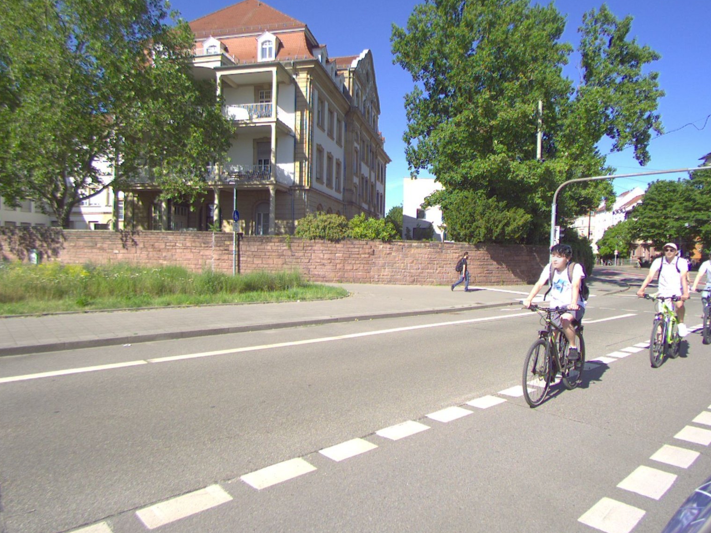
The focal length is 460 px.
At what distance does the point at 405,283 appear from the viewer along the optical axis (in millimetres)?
24231

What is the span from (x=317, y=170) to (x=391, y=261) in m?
15.9

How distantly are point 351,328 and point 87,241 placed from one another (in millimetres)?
20251

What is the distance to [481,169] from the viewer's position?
25.0 m

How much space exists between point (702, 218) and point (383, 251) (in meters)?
65.7

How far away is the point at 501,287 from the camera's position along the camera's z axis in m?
24.3

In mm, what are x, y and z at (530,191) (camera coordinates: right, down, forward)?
(9533, -3949, 25555)

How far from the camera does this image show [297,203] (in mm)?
35324

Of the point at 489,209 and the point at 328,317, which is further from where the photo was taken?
the point at 489,209

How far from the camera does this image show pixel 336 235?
2326 cm

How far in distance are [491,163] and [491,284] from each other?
6390 millimetres

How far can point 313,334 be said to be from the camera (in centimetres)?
944

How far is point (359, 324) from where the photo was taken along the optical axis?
11091 millimetres

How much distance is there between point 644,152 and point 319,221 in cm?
1702

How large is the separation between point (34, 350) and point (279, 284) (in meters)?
9.01

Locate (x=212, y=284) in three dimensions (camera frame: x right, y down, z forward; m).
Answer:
(-4.50, 0.54, 14.39)

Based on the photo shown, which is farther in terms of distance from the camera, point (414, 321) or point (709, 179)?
point (709, 179)

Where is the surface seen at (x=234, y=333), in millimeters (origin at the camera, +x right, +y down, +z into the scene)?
(-2491, 1324, 9462)

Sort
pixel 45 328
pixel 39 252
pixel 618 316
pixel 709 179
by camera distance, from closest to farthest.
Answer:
pixel 45 328, pixel 618 316, pixel 39 252, pixel 709 179

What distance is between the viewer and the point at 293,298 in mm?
14356

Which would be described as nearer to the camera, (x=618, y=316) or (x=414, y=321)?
(x=414, y=321)

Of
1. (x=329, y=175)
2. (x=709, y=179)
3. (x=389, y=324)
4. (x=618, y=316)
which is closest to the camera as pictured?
(x=389, y=324)

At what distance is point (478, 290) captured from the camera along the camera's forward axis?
22052 millimetres
